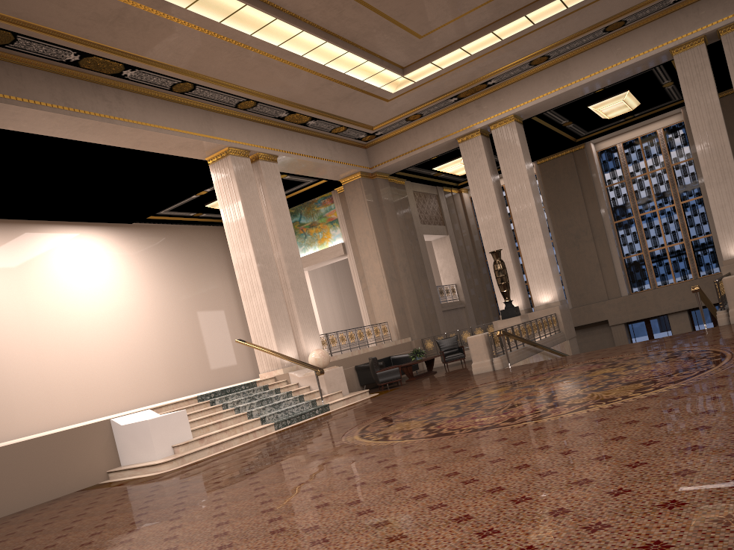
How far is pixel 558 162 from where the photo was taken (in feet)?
81.1

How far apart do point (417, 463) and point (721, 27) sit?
48.9ft

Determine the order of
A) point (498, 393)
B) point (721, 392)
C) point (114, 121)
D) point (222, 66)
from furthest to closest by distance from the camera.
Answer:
point (222, 66)
point (114, 121)
point (498, 393)
point (721, 392)

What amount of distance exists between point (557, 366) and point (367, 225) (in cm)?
1022

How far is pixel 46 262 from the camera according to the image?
17.2 metres

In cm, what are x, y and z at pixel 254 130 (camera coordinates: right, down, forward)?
(-273, -347, 1647)

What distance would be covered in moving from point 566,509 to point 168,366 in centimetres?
1754

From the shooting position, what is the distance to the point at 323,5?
12780 millimetres

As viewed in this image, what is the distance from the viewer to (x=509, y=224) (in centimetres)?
1943

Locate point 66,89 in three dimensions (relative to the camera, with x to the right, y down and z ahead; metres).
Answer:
(-5.35, -3.29, 12.13)

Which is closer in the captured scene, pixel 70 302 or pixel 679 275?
pixel 70 302

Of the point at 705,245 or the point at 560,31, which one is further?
the point at 705,245

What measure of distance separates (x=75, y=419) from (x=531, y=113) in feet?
48.3

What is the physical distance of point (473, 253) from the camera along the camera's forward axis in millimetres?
26403

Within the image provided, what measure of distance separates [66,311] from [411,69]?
10.7 metres

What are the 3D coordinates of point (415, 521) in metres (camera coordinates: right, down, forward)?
(0.30, 1.50, 3.87)

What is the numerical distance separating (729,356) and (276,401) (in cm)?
869

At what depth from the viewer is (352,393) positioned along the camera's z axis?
14.9 meters

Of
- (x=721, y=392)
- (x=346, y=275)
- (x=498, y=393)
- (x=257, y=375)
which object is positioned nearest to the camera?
(x=721, y=392)

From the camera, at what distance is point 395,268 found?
68.1 ft

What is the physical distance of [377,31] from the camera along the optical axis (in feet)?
47.0

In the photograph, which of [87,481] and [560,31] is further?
[560,31]

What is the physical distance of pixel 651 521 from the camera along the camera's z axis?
2.96m
